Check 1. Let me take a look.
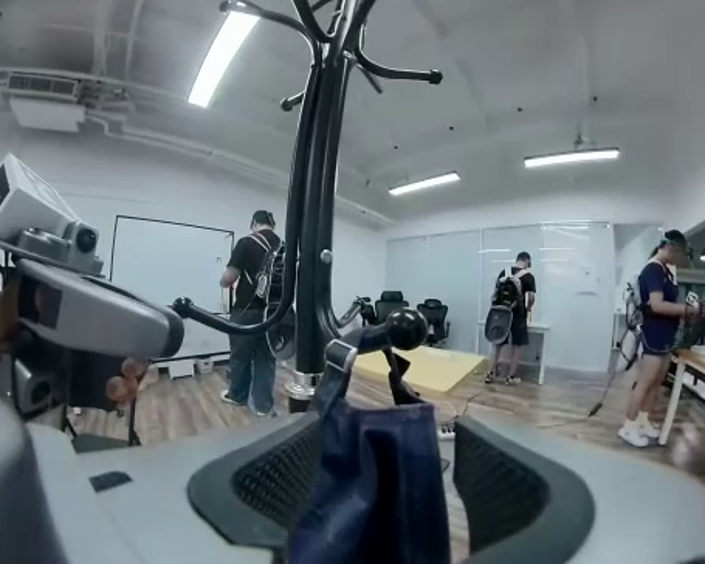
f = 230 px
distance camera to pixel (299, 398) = 0.21 metres
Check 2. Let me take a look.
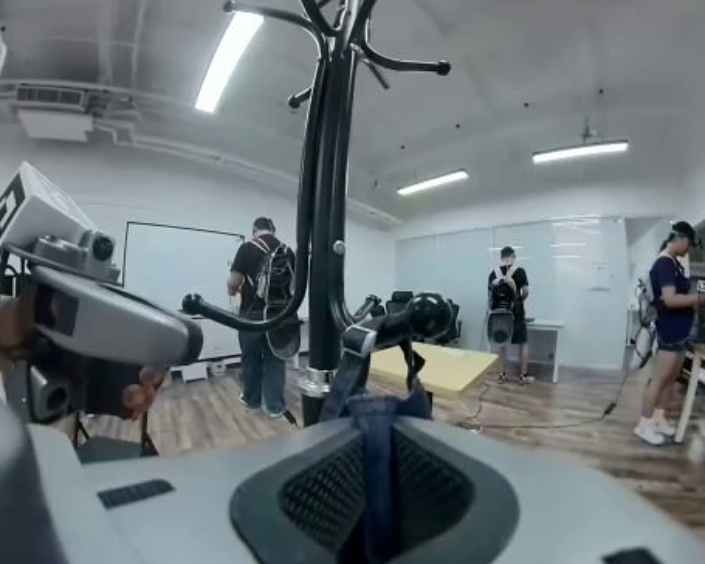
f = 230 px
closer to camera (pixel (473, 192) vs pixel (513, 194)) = pixel (513, 194)
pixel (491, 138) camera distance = 3.02 metres
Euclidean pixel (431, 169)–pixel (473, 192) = 0.92 metres
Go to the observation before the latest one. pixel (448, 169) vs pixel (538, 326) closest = pixel (538, 326)
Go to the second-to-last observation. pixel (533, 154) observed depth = 2.97 metres
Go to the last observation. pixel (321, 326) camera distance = 0.21 metres
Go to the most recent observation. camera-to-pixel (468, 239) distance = 3.97 metres
